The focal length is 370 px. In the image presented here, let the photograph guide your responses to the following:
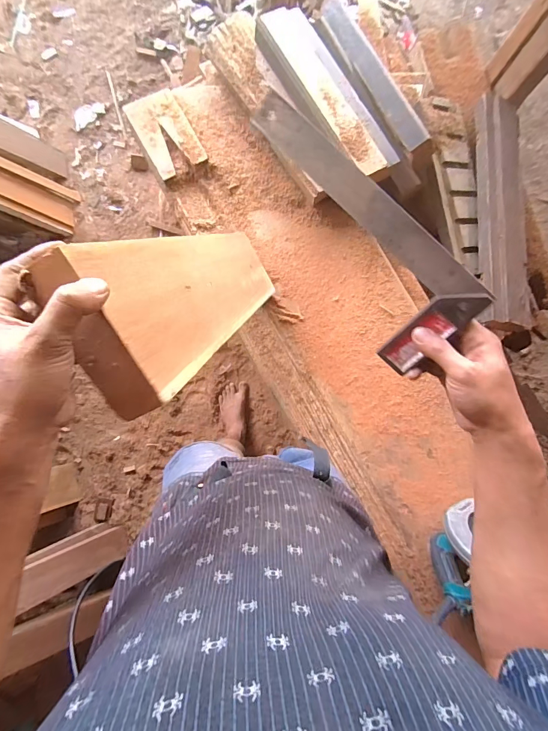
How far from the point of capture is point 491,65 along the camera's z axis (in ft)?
3.133

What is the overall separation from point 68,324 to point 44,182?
1.497 metres

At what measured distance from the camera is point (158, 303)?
14.00 inches

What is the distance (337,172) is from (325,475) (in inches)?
14.72

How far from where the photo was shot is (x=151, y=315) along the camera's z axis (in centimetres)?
33.7

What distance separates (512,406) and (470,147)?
0.844 meters

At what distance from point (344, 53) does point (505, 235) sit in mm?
539

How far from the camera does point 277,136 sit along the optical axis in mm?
378

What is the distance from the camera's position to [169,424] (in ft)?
4.618

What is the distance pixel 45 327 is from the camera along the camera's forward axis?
0.796ft

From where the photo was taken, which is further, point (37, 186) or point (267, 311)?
point (37, 186)

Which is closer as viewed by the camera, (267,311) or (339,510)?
(339,510)

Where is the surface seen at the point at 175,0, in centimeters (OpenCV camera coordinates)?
(-40.4, -150.2, 153.2)

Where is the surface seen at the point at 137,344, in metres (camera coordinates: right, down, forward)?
(-0.110, -0.017, 0.299)

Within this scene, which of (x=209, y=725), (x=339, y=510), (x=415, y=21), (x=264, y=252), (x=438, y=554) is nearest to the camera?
(x=209, y=725)

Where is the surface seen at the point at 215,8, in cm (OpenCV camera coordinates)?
(-23.7, -144.8, 150.9)

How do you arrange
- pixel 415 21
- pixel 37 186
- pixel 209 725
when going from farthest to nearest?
pixel 415 21
pixel 37 186
pixel 209 725

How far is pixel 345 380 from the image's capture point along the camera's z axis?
817mm

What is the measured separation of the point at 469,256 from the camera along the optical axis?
842 mm

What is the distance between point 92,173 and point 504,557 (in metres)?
1.740

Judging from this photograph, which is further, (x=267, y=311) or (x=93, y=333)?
(x=267, y=311)

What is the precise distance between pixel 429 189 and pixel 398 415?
0.517 m

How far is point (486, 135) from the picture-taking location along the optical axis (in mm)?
868
